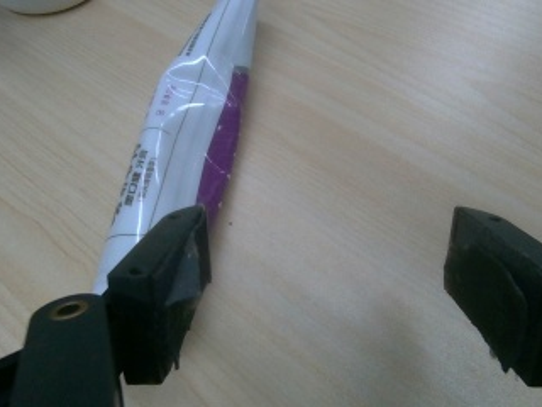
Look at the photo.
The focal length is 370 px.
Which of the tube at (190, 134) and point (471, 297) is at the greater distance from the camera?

the tube at (190, 134)

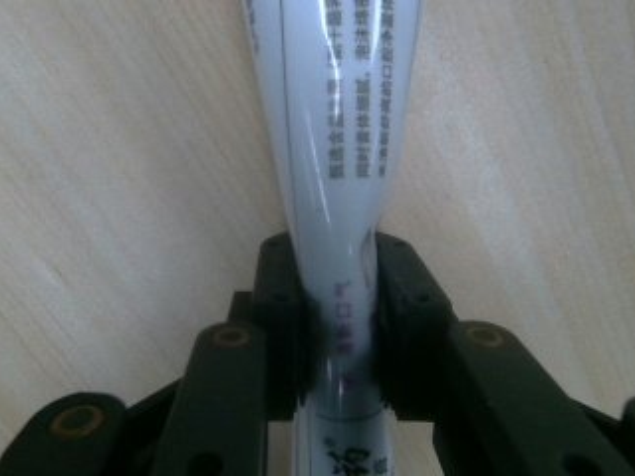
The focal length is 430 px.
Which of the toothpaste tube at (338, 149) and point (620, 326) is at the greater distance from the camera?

point (620, 326)

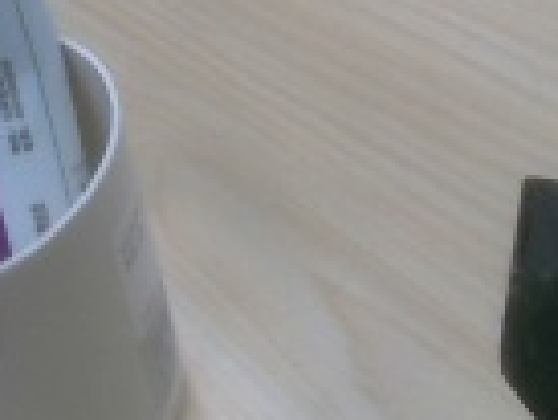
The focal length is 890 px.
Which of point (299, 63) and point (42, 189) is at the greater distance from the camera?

point (299, 63)

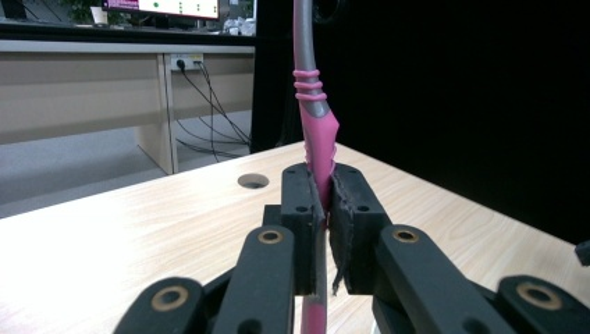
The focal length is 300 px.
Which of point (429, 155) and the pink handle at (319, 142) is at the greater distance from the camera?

point (429, 155)

